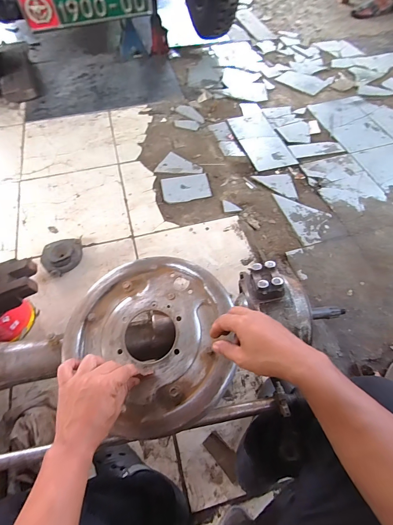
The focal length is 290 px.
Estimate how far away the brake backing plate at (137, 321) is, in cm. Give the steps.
Opposite edges: (148, 257), (148, 439)
Actual size ~ 31.7 cm
Size in the image = 439 - 257 = 182 px
Depth = focal length * actual size / size in the image = 290 * 31.7 / 182 = 50.5 cm
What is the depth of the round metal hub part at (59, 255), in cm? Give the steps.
Opposite edges: (40, 257), (82, 257)
Actual size ~ 14.0 cm
Size in the image = 82 - 40 = 42 px
Depth = focal length * actual size / size in the image = 290 * 14.0 / 42 = 96.7 cm
